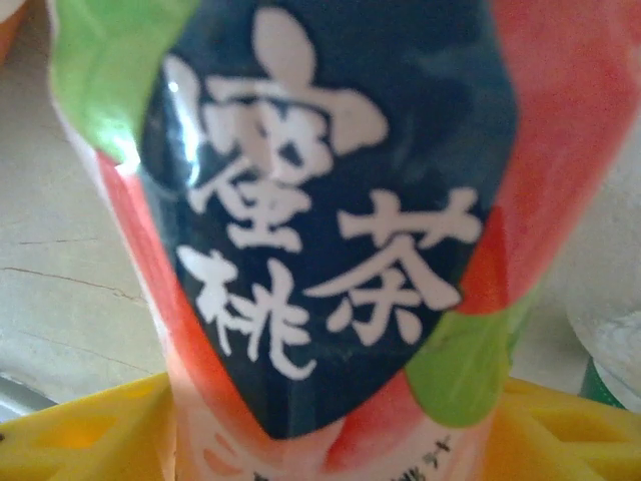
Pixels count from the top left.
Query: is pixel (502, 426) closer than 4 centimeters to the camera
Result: Nope.
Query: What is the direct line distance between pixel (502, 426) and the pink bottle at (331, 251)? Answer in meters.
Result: 0.048 meters.
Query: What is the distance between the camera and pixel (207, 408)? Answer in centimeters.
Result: 5.8 centimeters.
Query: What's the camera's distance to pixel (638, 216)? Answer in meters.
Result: 0.092 meters.
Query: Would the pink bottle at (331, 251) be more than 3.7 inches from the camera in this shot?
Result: Nope.
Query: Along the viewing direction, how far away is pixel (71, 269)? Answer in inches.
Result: 4.2 inches.
